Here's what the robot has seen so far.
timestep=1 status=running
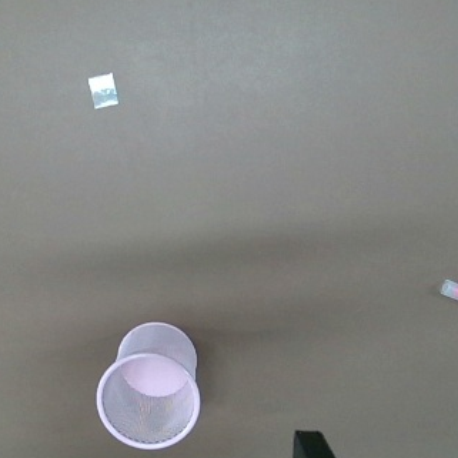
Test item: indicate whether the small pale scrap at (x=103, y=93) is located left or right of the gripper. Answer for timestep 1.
left
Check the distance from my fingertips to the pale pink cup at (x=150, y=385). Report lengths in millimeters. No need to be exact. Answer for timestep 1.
419
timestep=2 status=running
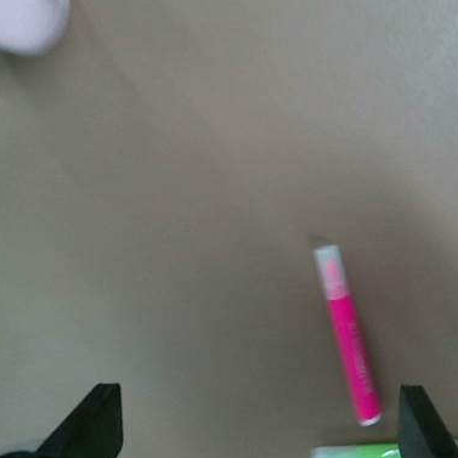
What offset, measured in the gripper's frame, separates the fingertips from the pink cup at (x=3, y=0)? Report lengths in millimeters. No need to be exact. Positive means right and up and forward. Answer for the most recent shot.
(-172, 187, 147)
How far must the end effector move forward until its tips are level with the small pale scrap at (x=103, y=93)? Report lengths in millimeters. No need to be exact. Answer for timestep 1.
384
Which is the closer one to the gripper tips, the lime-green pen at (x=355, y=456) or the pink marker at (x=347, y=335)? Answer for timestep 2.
pink marker
